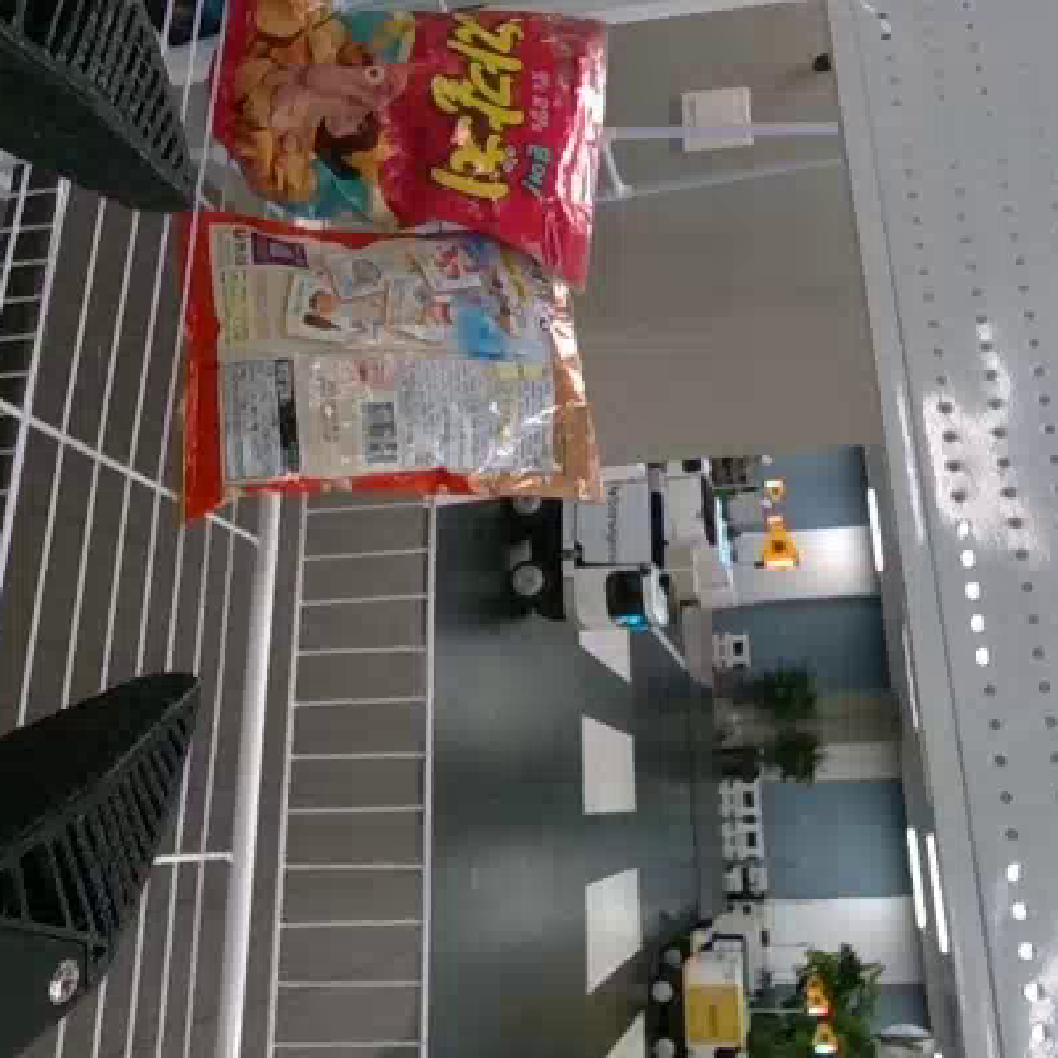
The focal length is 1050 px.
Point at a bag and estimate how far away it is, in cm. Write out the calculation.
Location: (392, 120)
Edge pixels: (221, 76), (596, 155)
Span in the image = sqrt((596 - 221)**2 + (155 - 76)**2) = 383 px
Physical span ~ 21.4 cm
Distance = focal length * physical span / span in the image = 1050 * 21.4 / 383 = 58.7 cm
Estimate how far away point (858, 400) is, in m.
2.10
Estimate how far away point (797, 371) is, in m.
1.96
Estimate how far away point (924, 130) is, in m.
0.60
